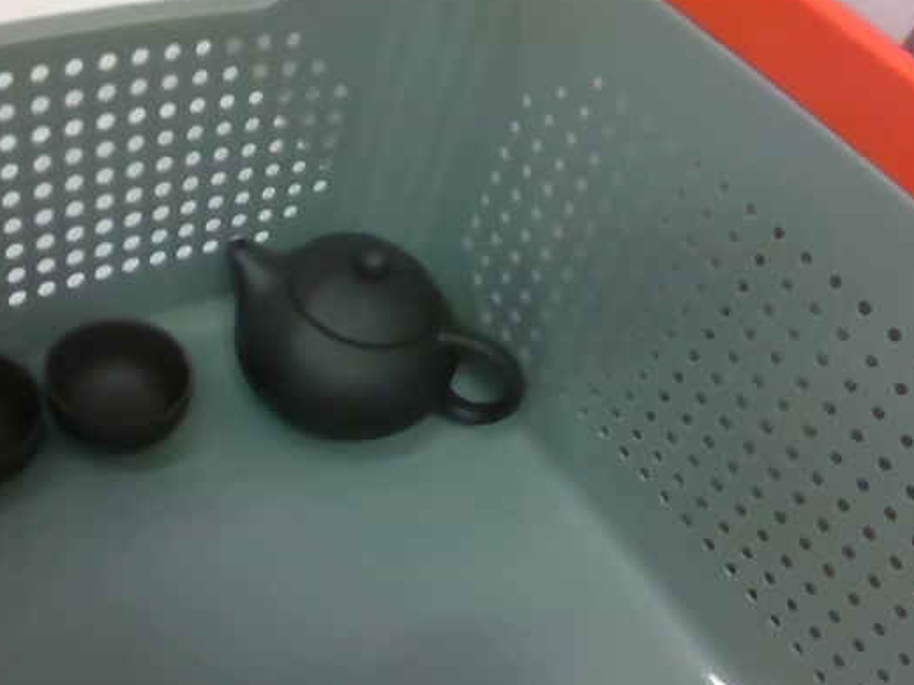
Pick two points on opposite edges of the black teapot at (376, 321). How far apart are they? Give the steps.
Real size ≈ 7.1 cm
Endpoints: (371, 235), (383, 434)
Apparent size = √((383 - 371)² + (434 - 235)²) = 199 px
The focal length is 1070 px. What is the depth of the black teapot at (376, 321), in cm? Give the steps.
Depth = focal length × real size / apparent size = 1070 × 7.1 / 199 = 38.2 cm
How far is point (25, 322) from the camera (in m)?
0.36
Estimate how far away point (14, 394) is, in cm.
35.2
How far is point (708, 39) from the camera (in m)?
0.29
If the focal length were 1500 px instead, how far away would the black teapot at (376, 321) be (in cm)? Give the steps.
Depth = focal length × real size / apparent size = 1500 × 7.1 / 199 = 53.5 cm
